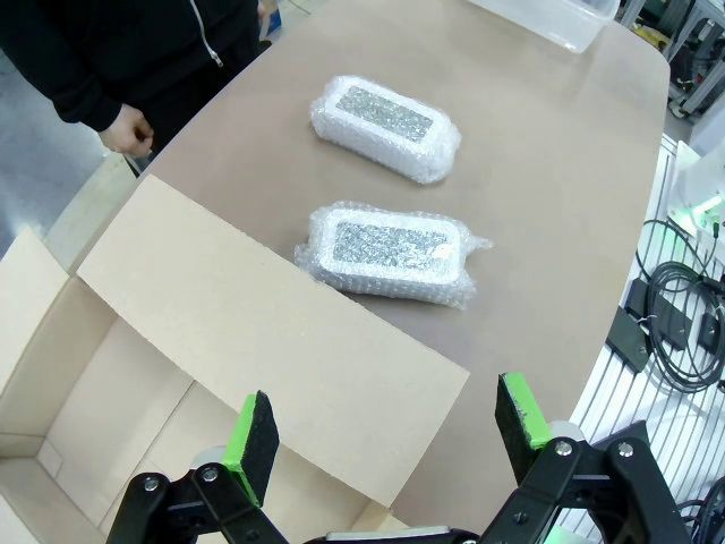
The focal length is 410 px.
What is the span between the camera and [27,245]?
363 mm

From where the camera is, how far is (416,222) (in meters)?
0.431

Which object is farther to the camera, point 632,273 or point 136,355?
point 632,273

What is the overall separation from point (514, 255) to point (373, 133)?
24.3 cm

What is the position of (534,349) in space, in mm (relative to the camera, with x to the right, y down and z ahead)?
(224, 86, 473)

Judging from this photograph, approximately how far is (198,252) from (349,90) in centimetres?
27.9

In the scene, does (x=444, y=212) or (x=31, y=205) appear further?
(x=31, y=205)

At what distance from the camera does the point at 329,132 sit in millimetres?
494

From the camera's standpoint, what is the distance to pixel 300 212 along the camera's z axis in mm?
497

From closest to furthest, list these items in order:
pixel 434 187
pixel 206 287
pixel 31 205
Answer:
pixel 206 287, pixel 434 187, pixel 31 205

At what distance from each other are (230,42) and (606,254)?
27.08 inches

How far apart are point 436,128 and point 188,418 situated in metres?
0.444

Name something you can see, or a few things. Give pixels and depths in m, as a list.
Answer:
- box (261,340): 0.326 m
- table (543,169): 0.580 m

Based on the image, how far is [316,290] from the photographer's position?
1.129 ft

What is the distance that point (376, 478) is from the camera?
11.72 inches

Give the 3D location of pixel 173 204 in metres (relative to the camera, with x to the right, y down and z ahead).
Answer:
(-0.167, -0.071, 0.353)

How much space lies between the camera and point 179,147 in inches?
19.98

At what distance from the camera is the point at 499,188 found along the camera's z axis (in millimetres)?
552
